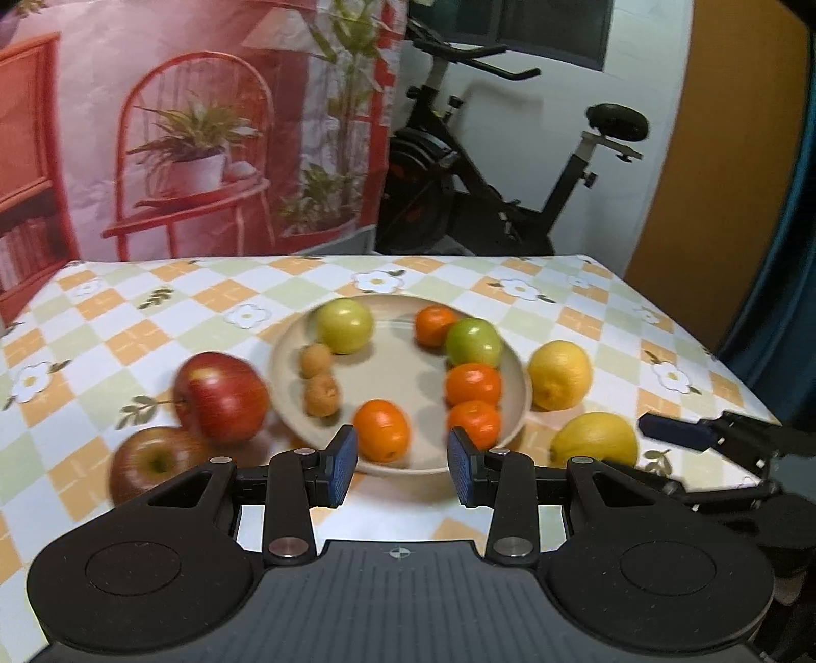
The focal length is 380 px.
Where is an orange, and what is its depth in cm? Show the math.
Location: (480, 419)
Edges: (453, 407), (498, 435)
Apparent size = sqrt((498 - 453)**2 + (435 - 407)**2) = 53 px
Real size ~ 3.5 cm
Depth = focal length * real size / apparent size = 380 * 3.5 / 53 = 25.1 cm
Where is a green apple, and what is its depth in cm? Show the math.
Location: (344, 323)
Edges: (316, 329), (373, 322)
Apparent size = sqrt((373 - 316)**2 + (329 - 322)**2) = 57 px
Real size ~ 4.7 cm
Depth = focal length * real size / apparent size = 380 * 4.7 / 57 = 31.3 cm
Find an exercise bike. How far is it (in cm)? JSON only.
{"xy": [426, 159], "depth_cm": 124.9}
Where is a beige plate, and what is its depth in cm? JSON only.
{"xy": [392, 369], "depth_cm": 31.5}
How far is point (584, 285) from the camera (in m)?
0.520
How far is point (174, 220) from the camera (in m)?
0.723
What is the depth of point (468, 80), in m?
1.282
